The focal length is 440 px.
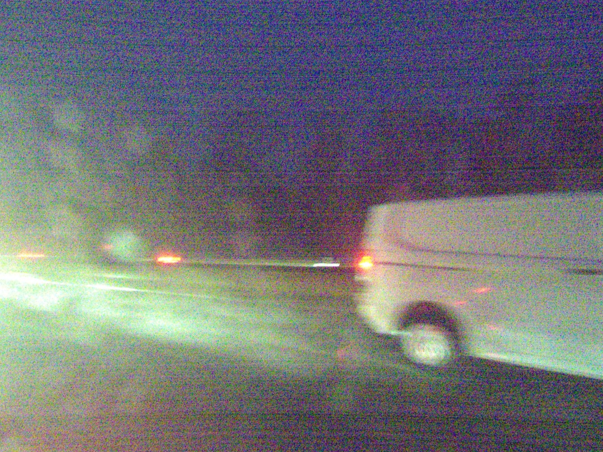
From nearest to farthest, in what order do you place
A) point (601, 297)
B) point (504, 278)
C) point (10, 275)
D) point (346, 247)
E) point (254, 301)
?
point (601, 297), point (504, 278), point (346, 247), point (254, 301), point (10, 275)

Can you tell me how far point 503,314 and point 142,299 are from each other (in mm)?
9171

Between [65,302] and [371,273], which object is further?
[65,302]

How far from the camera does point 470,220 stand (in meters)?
4.93

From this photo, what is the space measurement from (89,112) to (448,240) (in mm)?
4203

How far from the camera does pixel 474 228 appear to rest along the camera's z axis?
490 centimetres

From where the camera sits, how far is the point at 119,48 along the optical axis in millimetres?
1218

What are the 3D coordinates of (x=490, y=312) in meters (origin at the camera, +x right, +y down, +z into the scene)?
(1.89, 0.85, 4.60)

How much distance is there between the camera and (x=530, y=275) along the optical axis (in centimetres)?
447

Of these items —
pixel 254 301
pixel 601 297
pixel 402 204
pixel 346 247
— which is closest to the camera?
pixel 601 297

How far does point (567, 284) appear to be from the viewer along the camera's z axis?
429cm

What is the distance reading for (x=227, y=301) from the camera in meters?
11.3

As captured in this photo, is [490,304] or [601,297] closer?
[601,297]

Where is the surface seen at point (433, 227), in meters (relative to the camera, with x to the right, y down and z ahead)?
(1.48, 0.02, 5.14)

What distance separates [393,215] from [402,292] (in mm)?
900

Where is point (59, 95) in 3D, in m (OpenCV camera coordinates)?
(-0.63, -0.33, 1.13)

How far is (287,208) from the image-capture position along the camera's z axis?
6.41 m

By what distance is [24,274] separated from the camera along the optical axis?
1867 cm

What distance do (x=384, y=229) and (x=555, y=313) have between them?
1.94 m

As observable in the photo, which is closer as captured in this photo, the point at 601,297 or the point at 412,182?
the point at 601,297

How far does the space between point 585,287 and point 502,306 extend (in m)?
0.70

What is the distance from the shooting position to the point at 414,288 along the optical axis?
509 cm

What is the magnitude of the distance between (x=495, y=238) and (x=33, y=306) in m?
10.7
